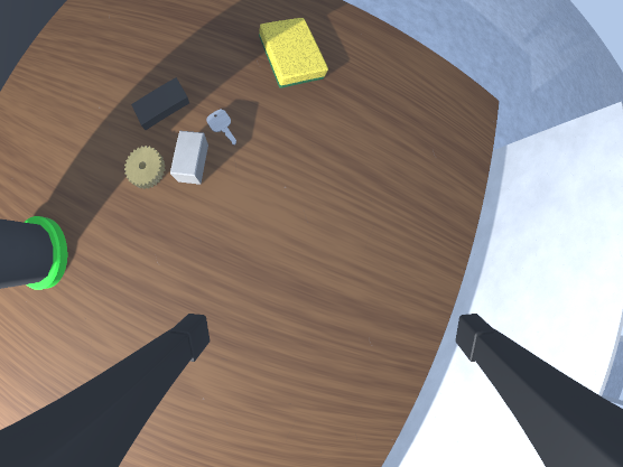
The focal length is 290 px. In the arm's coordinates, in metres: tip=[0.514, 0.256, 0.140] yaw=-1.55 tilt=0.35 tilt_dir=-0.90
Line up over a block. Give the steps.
Block: pixel (189, 157)
Going straight down, the gripper lands at: (276, 278)
Gap right in the image: about -0.096 m
Gap up in the image: about 0.125 m
Image right, in the arm's axes = (cos(yaw), sin(yaw)) = (cos(-1.55), sin(-1.55)) = (0.021, -1.000)
Image up, in the arm's axes = (-sin(yaw), cos(yaw)) = (1.000, 0.021)
Move = gap right * image right + gap up * image up = -0.096 * (0.021, -1.000) + 0.125 * (1.000, 0.021) = (0.123, 0.099) m
New position = tip + move = (0.514, 0.256) + (0.123, 0.099) = (0.637, 0.355) m
Length of the move = sqrt(0.123^2 + 0.099^2) = 0.158 m
Lined up before moving (within 0.02 m)? 0.158 >= 0.02, so no
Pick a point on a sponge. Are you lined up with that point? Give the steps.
Sponge: pixel (293, 52)
Going straight down, the gripper lands at: (276, 278)
Gap right in the image: about 0.008 m
Gap up in the image: about 0.280 m
Image right, in the arm's axes = (cos(yaw), sin(yaw)) = (cos(-1.55), sin(-1.55)) = (0.021, -1.000)
Image up, in the arm's axes = (-sin(yaw), cos(yaw)) = (1.000, 0.021)
Move = gap right * image right + gap up * image up = 0.008 * (0.021, -1.000) + 0.280 * (1.000, 0.021) = (0.280, -0.002) m
New position = tip + move = (0.514, 0.256) + (0.280, -0.002) = (0.794, 0.254) m
Length of the move = sqrt(0.280^2 + (-0.002)^2) = 0.280 m
Lined up (within 0.02 m)? 0.280 >= 0.02, so no
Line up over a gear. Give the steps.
Gear: pixel (139, 164)
Going straight down, the gripper lands at: (276, 278)
Gap right in the image: about -0.161 m
Gap up in the image: about 0.125 m
Image right, in the arm's axes = (cos(yaw), sin(yaw)) = (cos(-1.55), sin(-1.55)) = (0.021, -1.000)
Image up, in the arm's axes = (-sin(yaw), cos(yaw)) = (1.000, 0.021)
Move = gap right * image right + gap up * image up = -0.161 * (0.021, -1.000) + 0.125 * (1.000, 0.021) = (0.122, 0.164) m
New position = tip + move = (0.514, 0.256) + (0.122, 0.164) = (0.636, 0.420) m
Length of the move = sqrt(0.122^2 + 0.164^2) = 0.204 m
Lined up before moving (within 0.02 m)? 0.204 >= 0.02, so no
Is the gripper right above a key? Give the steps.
Key: pixel (221, 123)
Going straight down, the gripper lands at: (276, 278)
Gap right in the image: about -0.071 m
Gap up in the image: about 0.181 m
Image right, in the arm's axes = (cos(yaw), sin(yaw)) = (cos(-1.55), sin(-1.55)) = (0.021, -1.000)
Image up, in the arm's axes = (-sin(yaw), cos(yaw)) = (1.000, 0.021)
Move = gap right * image right + gap up * image up = -0.071 * (0.021, -1.000) + 0.181 * (1.000, 0.021) = (0.180, 0.075) m
New position = tip + move = (0.514, 0.256) + (0.180, 0.075) = (0.694, 0.331) m
Length of the move = sqrt(0.180^2 + 0.075^2) = 0.195 m
Lined up (within 0.02 m)? 0.195 >= 0.02, so no
